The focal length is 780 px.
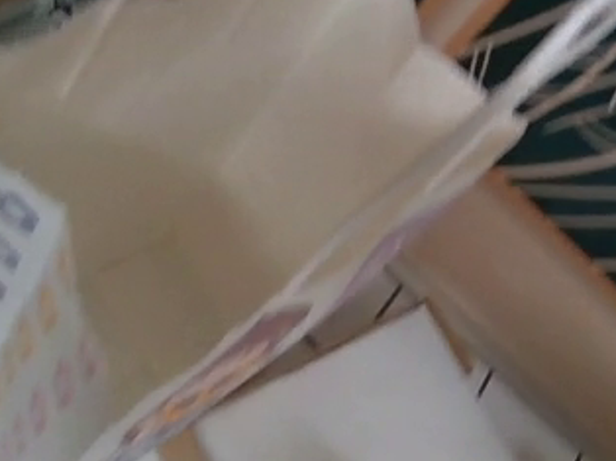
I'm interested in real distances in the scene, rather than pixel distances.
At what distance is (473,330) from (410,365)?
0.13 m

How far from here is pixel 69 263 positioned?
0.20m

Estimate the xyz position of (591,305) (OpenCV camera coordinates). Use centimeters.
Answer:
(21.3, 5.6, 57.1)

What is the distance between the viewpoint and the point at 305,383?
1.554 ft

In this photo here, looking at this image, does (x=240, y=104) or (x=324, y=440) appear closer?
(x=240, y=104)

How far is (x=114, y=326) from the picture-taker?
1.572 ft

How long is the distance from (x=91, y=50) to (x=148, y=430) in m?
0.13

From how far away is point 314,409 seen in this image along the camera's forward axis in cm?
46.8

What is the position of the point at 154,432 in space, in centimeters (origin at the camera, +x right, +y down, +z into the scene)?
(-5.6, 7.4, 28.4)

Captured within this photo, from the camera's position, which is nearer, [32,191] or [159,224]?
[32,191]

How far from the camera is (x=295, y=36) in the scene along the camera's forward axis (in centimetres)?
33.2

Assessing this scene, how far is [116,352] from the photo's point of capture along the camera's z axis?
471 millimetres

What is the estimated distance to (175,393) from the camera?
0.22 m

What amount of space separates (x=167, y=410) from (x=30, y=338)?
0.05 m

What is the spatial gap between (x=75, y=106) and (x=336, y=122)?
0.12 metres

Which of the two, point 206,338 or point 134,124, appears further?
point 206,338

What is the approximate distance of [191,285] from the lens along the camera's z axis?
519 mm
